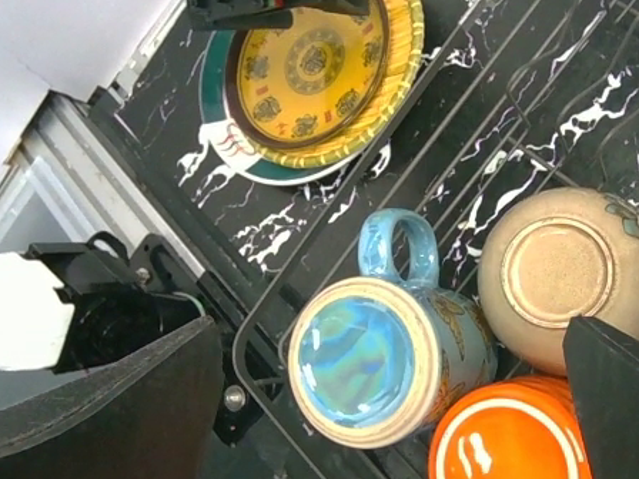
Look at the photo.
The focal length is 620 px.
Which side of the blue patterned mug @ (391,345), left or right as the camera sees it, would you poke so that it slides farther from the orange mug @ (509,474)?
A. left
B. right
B
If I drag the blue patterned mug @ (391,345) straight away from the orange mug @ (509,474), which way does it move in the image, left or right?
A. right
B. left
B
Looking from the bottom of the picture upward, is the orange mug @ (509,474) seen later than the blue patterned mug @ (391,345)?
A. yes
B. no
B
